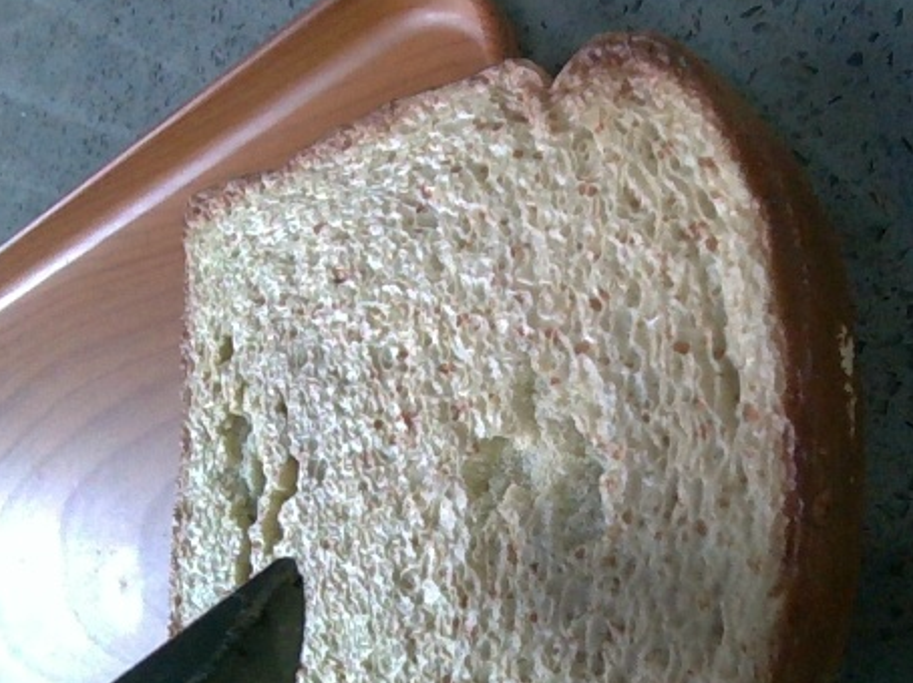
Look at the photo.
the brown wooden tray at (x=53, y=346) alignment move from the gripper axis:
16.4 centimeters to the left, 3.5 centimeters down
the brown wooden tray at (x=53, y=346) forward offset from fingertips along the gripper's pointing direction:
14.0 centimeters
